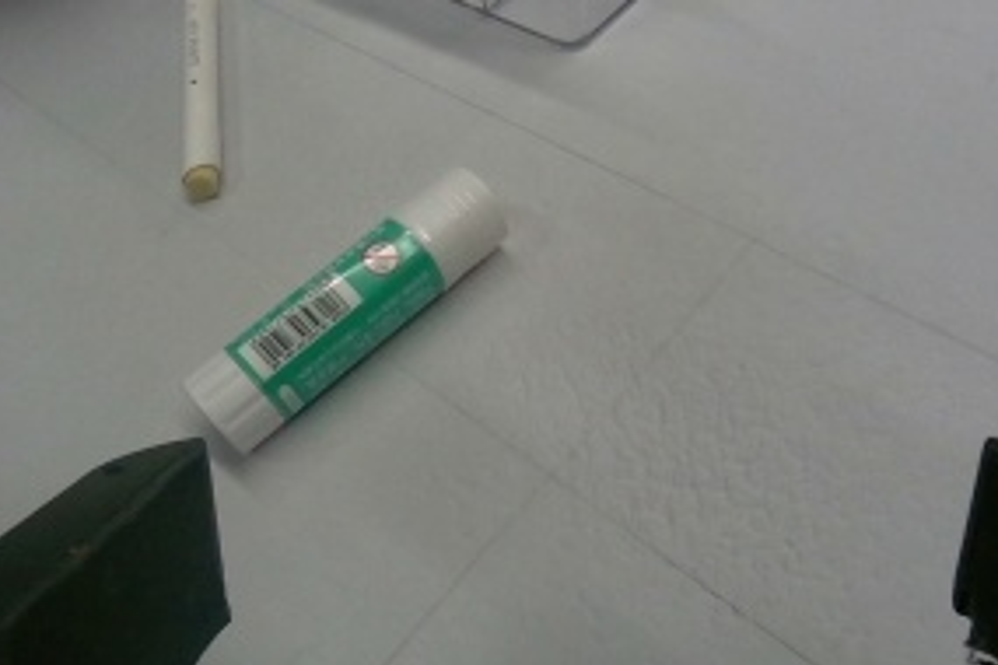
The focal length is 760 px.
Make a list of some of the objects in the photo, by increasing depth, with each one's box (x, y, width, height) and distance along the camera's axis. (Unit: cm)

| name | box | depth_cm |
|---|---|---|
| green white glue stick | [186, 168, 322, 287] | 20.5 |
| white pencil | [182, 0, 39, 203] | 25.3 |

